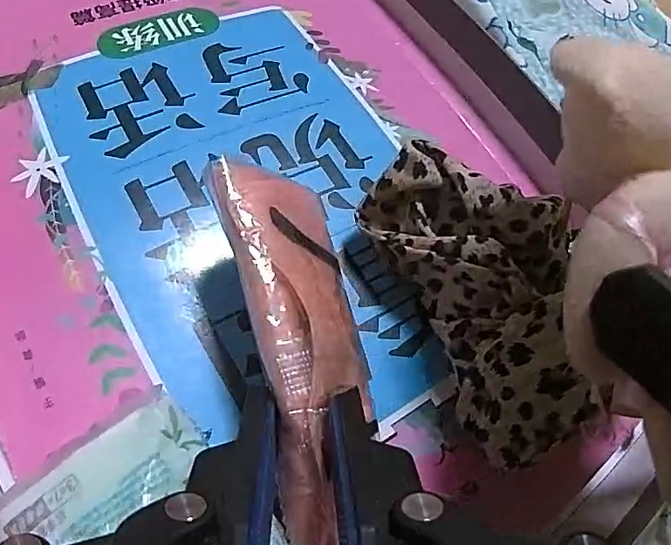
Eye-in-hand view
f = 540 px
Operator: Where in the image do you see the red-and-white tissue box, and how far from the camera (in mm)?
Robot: Not in view
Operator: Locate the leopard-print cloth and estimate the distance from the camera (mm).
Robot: (486, 283), 143 mm
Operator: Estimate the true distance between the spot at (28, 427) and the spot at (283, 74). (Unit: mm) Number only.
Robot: 153
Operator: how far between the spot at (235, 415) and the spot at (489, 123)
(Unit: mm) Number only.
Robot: 157
